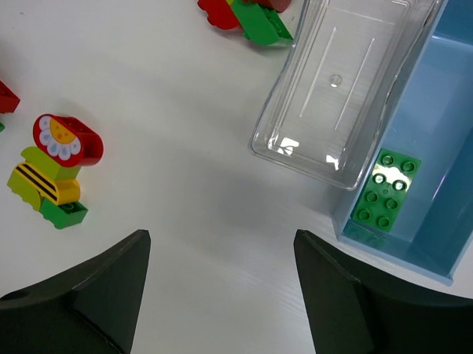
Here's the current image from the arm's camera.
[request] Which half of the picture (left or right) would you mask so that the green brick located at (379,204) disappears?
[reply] right
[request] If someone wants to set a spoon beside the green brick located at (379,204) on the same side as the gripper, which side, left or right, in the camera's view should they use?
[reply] left
